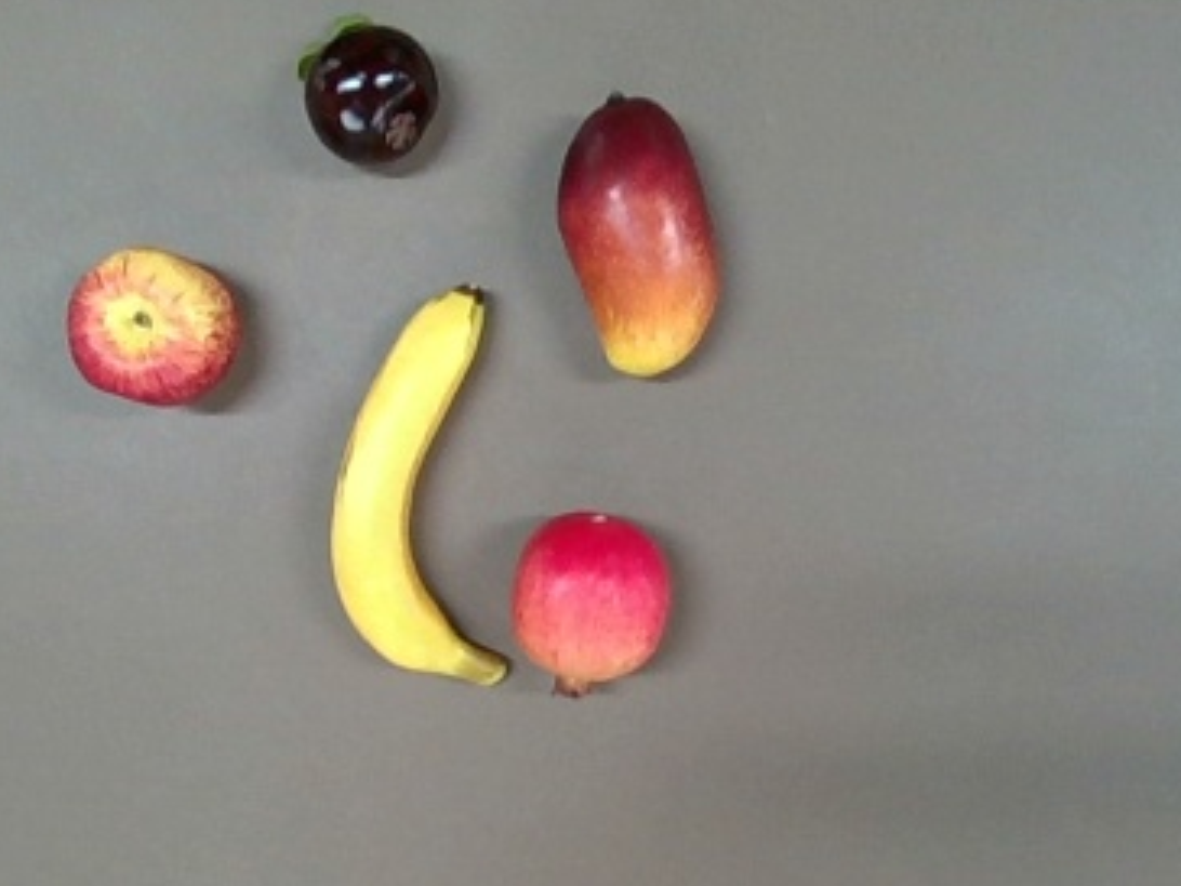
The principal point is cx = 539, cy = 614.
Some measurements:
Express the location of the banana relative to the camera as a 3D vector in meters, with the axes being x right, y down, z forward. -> (-0.068, -0.059, 0.591)
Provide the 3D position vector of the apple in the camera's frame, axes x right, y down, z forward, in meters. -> (-0.170, -0.127, 0.558)
